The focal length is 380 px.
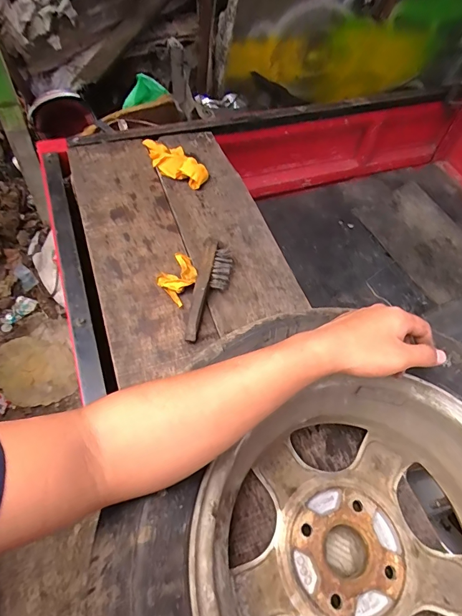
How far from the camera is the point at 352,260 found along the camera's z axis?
115.3 cm

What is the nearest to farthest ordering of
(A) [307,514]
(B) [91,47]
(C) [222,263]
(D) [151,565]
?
(D) [151,565], (A) [307,514], (C) [222,263], (B) [91,47]

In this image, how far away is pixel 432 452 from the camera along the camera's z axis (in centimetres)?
46.4

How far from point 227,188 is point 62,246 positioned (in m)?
0.354

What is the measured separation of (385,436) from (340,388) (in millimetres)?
118

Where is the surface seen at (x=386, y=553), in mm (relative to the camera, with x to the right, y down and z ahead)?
(180, 284, 442)

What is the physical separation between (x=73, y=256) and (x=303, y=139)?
823mm

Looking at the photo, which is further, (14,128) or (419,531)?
(14,128)

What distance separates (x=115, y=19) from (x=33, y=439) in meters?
1.616

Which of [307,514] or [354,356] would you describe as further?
[307,514]

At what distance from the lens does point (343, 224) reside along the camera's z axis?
48.49 inches

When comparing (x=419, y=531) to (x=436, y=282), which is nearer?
(x=419, y=531)

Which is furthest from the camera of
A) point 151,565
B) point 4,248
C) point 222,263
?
point 4,248

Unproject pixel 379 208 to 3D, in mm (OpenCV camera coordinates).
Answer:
(493, -331, 1255)

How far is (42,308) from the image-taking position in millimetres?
1530

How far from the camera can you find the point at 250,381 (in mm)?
335

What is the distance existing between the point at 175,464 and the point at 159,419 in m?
0.040

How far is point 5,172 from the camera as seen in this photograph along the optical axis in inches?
60.82

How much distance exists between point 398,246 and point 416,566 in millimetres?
971

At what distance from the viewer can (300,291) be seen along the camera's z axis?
0.675m

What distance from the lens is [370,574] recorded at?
1.398 feet

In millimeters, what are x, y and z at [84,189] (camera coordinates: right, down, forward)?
(-294, -238, 762)

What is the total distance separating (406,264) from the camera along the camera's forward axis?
1181 mm
